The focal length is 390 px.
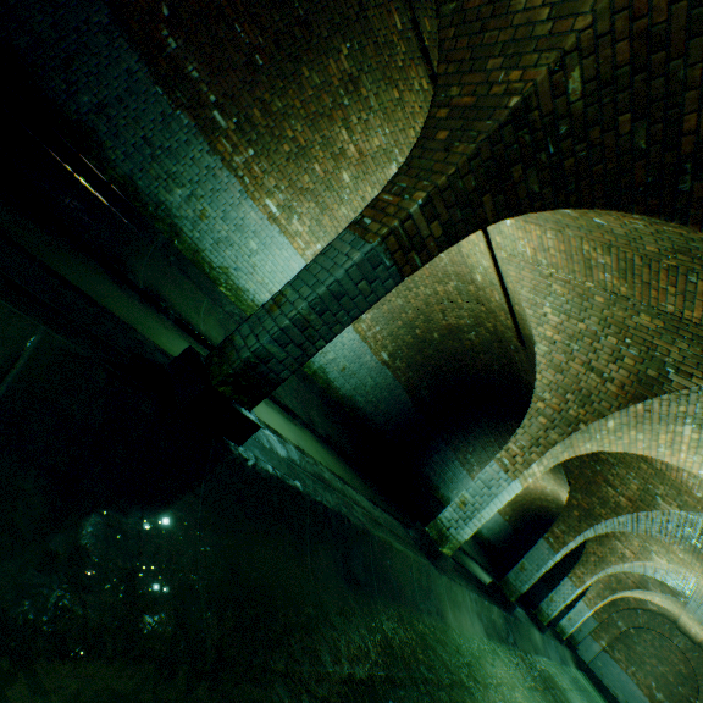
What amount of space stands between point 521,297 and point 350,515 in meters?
4.70

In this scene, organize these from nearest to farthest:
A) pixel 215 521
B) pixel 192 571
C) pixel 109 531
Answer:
pixel 109 531, pixel 192 571, pixel 215 521

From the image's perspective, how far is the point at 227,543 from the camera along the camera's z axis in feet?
8.45

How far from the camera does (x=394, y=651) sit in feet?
11.9

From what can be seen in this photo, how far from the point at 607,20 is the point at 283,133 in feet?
17.9

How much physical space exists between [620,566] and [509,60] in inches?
609

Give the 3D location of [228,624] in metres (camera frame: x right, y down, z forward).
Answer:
(-0.66, 1.46, 2.16)

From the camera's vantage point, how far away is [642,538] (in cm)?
1177

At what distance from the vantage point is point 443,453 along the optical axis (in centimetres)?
1457

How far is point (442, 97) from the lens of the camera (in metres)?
3.20

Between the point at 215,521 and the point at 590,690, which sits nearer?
the point at 215,521

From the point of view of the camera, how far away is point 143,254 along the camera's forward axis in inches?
248

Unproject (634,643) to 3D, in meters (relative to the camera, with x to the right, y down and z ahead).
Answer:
(13.36, 13.76, 18.71)

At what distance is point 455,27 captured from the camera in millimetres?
3161

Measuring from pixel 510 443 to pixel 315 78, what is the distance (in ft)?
22.0

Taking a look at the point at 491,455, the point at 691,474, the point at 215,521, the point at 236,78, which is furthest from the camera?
the point at 491,455

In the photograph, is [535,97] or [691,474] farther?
[691,474]

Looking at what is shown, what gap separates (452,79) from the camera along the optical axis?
315 cm

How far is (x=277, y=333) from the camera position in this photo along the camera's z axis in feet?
9.54

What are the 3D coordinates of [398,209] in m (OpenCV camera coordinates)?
(0.36, -1.10, 2.96)

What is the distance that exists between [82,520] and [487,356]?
34.0ft

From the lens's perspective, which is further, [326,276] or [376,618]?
[376,618]

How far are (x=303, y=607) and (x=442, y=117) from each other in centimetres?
391
